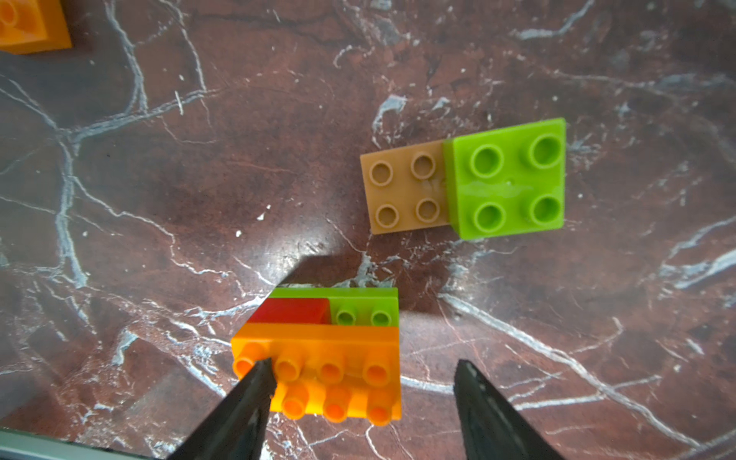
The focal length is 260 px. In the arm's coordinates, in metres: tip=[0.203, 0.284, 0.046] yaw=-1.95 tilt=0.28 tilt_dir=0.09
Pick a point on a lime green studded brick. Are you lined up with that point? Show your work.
Lime green studded brick: pixel (362, 314)
Spot straight below the gripper: (363, 373)
Gap right in the image ≈ -0.004 m
Gap up in the image ≈ 0.007 m
Image right, in the arm's axes = (cos(yaw), sin(yaw)) = (cos(-1.95), sin(-1.95)) = (-0.370, -0.929)
Image up, in the arm's axes = (-sin(yaw), cos(yaw)) = (0.929, -0.370)
Move = gap right · image right + gap up · image up = -0.004 · (-0.370, -0.929) + 0.007 · (0.929, -0.370) = (0.008, 0.001) m
Target = tip + move = (0.203, 0.284) + (0.008, 0.001) = (0.211, 0.285) m
Distance to move = √(0.008² + 0.001²) = 0.008 m
Lined up (within 0.02 m)? 0.008 < 0.02, so yes
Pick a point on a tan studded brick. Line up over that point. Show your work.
Tan studded brick: pixel (402, 186)
Spot straight below the gripper: (363, 373)
Gap right in the image ≈ 0.012 m
Gap up in the image ≈ 0.062 m
Image right, in the arm's axes = (cos(yaw), sin(yaw)) = (cos(-1.95), sin(-1.95)) = (-0.370, -0.929)
Image up, in the arm's axes = (-sin(yaw), cos(yaw)) = (0.929, -0.370)
Move = gap right · image right + gap up · image up = 0.012 · (-0.370, -0.929) + 0.062 · (0.929, -0.370) = (0.053, -0.034) m
Target = tip + move = (0.203, 0.284) + (0.053, -0.034) = (0.256, 0.250) m
Distance to move = √(0.053² + (-0.034)²) = 0.063 m
Lined up to begin with (within 0.02 m)? 0.063 ≥ 0.02, so no
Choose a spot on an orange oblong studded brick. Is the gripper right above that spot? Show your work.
Orange oblong studded brick: pixel (319, 358)
Spot straight below the gripper: (363, 373)
Gap right in the image ≈ -0.016 m
Gap up in the image ≈ 0.004 m
Image right, in the arm's axes = (cos(yaw), sin(yaw)) = (cos(-1.95), sin(-1.95)) = (-0.370, -0.929)
Image up, in the arm's axes = (-sin(yaw), cos(yaw)) = (0.929, -0.370)
Move = gap right · image right + gap up · image up = -0.016 · (-0.370, -0.929) + 0.004 · (0.929, -0.370) = (0.010, 0.013) m
Target = tip + move = (0.203, 0.284) + (0.010, 0.013) = (0.213, 0.297) m
Distance to move = √(0.010² + 0.013²) = 0.016 m
Lined up (within 0.02 m)? 0.016 < 0.02, so yes
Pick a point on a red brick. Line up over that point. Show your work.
Red brick: pixel (295, 311)
Spot straight below the gripper: (363, 373)
Gap right in the image ≈ -0.032 m
Gap up in the image ≈ 0.012 m
Image right, in the arm's axes = (cos(yaw), sin(yaw)) = (cos(-1.95), sin(-1.95)) = (-0.370, -0.929)
Image up, in the arm's axes = (-sin(yaw), cos(yaw)) = (0.929, -0.370)
Move = gap right · image right + gap up · image up = -0.032 · (-0.370, -0.929) + 0.012 · (0.929, -0.370) = (0.023, 0.025) m
Target = tip + move = (0.203, 0.284) + (0.023, 0.025) = (0.226, 0.309) m
Distance to move = √(0.023² + 0.025²) = 0.034 m
Lined up to begin with (within 0.02 m)? 0.034 ≥ 0.02, so no
